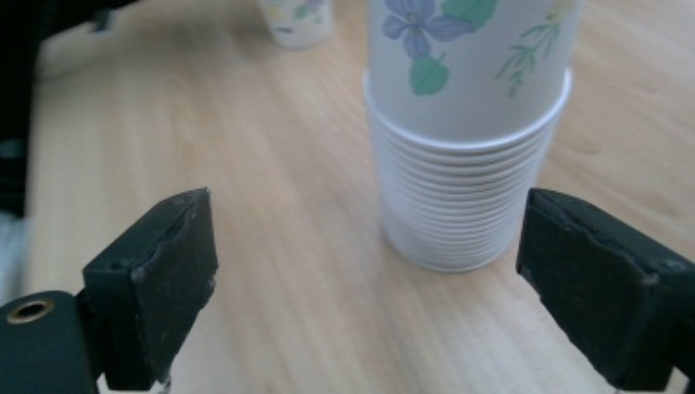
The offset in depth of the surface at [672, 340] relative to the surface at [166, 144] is -230 millimetres.
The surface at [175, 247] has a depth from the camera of 74 millimetres.
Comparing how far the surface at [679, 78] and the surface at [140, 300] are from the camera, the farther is the surface at [679, 78].
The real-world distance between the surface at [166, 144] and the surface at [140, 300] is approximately 262 millimetres.
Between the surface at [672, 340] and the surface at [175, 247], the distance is 87 millimetres.
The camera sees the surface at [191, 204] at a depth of 84 millimetres.
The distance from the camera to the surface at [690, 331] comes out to 63 millimetres.
